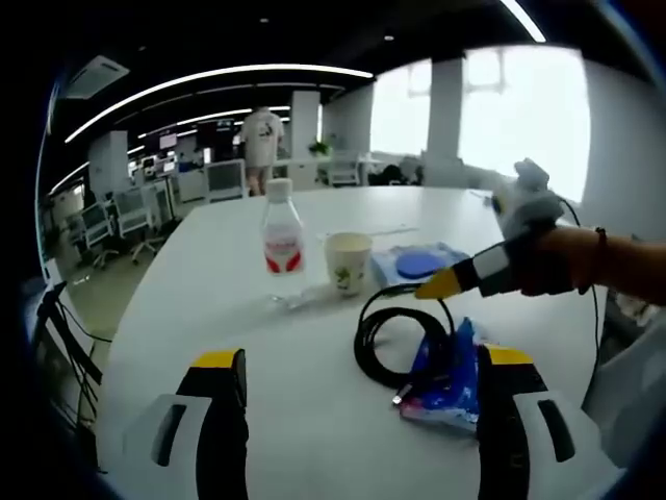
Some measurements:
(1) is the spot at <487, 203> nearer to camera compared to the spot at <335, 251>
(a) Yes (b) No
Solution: (b) No
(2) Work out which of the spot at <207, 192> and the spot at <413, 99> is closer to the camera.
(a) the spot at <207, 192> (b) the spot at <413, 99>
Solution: (a) the spot at <207, 192>
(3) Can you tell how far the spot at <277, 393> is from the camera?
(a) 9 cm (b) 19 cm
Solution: (b) 19 cm
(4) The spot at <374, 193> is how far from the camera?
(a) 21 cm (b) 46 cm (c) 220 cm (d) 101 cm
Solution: (d) 101 cm
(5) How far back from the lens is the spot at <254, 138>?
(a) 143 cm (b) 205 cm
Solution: (b) 205 cm
